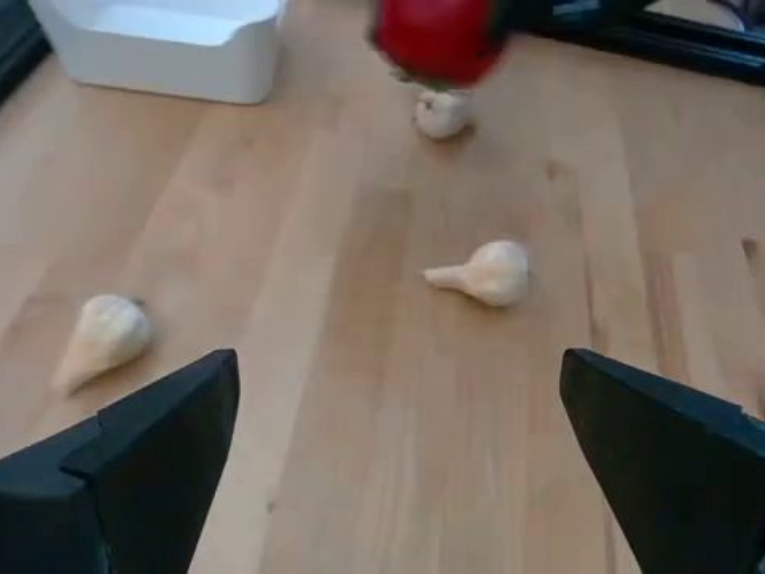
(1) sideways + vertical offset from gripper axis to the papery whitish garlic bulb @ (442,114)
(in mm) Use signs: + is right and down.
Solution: 65, -48
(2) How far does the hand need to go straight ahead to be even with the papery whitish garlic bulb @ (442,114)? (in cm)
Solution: 37.2
